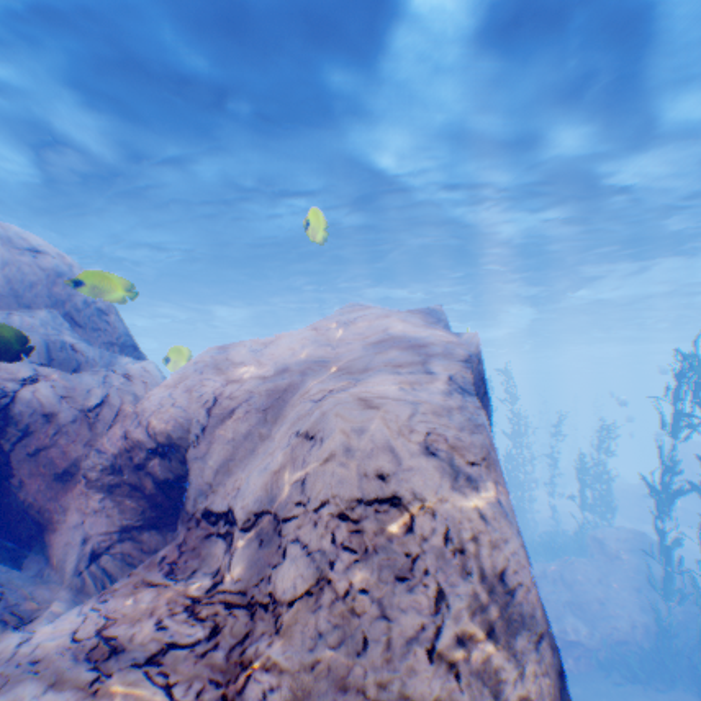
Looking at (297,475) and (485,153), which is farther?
(485,153)

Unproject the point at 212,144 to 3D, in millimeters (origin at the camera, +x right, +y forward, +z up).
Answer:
(-3723, 14085, 5358)

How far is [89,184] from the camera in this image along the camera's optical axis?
1616 cm

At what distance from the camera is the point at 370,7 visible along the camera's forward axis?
9.72 m

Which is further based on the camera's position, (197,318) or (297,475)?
(197,318)

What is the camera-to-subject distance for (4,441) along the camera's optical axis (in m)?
4.70

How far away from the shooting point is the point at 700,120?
13.7 metres

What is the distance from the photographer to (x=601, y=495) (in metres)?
22.1

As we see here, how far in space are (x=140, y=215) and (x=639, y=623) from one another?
20.9 meters

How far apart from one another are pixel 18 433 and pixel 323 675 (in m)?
3.92

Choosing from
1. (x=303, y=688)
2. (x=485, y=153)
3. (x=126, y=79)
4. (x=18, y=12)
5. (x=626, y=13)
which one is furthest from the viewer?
(x=485, y=153)

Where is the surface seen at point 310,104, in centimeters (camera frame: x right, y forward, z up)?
(-99, 1245, 555)

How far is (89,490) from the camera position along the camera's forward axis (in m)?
4.94

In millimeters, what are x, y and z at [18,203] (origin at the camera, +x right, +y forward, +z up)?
(-11430, 17493, 4972)

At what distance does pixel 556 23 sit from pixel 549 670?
11.1 m

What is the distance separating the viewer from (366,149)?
1460 cm

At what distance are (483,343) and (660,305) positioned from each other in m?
18.5

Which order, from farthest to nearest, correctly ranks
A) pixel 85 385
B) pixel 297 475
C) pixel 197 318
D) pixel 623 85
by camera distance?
pixel 197 318 > pixel 623 85 > pixel 85 385 > pixel 297 475

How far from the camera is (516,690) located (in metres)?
2.35

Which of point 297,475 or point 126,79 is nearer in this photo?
point 297,475

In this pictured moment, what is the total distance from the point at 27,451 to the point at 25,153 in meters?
12.7

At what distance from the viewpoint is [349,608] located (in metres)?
2.67

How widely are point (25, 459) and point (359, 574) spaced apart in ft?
12.6
